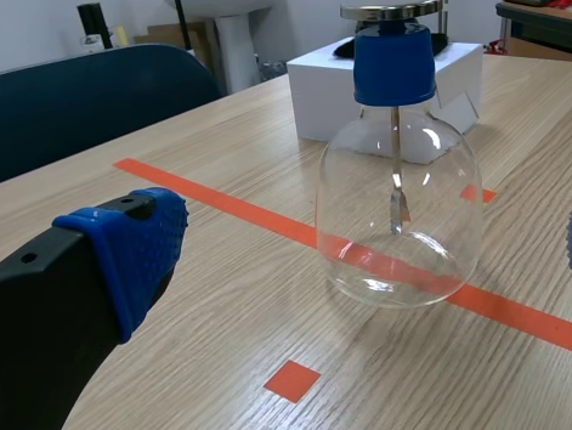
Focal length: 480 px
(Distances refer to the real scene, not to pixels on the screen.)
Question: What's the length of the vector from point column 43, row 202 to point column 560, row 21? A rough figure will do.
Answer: Around 91 centimetres.

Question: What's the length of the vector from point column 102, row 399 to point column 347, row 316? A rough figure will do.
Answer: Around 13 centimetres.

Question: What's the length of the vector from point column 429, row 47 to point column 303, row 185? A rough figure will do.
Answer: Around 21 centimetres.

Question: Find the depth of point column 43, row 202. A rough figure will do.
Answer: Around 44 centimetres.

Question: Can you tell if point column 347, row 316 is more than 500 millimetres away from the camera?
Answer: No.

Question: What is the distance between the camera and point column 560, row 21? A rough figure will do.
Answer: Around 85 centimetres.

